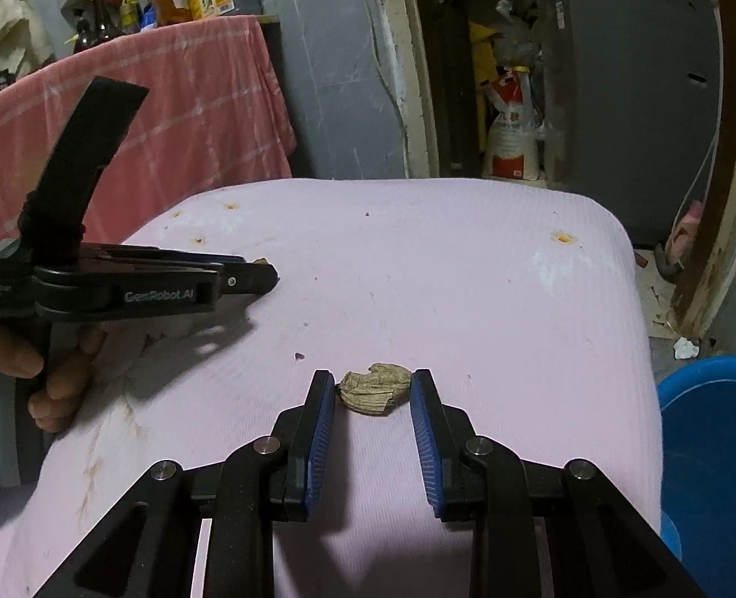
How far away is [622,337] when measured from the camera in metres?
0.118

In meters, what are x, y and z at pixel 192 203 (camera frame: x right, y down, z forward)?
(-0.183, -0.099, 0.317)

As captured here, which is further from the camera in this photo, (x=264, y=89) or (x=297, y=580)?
(x=264, y=89)

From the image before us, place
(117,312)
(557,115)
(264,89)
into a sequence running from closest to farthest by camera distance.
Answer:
(117,312) < (264,89) < (557,115)

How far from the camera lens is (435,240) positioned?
0.643 feet

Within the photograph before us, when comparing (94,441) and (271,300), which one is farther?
(271,300)

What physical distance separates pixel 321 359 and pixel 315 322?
25mm

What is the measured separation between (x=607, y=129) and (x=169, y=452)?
104.7cm

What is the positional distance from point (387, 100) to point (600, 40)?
0.611m

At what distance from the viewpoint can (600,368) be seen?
109 mm

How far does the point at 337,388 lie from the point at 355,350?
2.2 cm

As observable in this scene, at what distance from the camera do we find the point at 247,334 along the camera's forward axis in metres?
0.167

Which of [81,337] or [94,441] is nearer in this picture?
[94,441]

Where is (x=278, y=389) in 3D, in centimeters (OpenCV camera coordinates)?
(-3.7, 3.7, 13.5)

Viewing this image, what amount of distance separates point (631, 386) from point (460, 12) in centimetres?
147.0

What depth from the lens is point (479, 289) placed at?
0.156 meters

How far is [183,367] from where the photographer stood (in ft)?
0.482

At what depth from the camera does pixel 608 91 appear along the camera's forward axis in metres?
0.604

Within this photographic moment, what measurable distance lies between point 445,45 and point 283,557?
57.60 inches

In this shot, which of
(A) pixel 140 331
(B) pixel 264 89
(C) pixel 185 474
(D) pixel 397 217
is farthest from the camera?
(B) pixel 264 89

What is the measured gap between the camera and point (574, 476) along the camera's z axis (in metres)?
0.061

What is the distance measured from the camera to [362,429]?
11.4 cm

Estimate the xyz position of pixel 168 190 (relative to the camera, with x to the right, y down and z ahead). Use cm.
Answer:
(-26.8, -14.4, 39.0)
